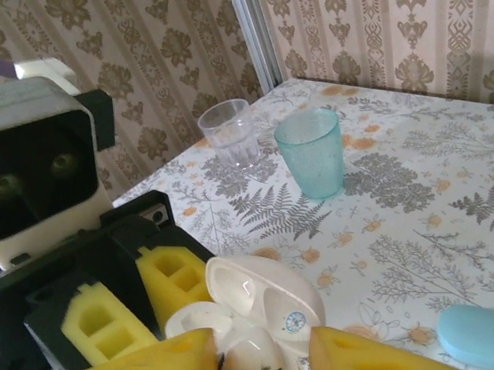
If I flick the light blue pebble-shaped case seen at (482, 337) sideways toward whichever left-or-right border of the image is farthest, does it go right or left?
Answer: Left
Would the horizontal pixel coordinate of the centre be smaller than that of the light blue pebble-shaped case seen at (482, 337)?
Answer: Yes
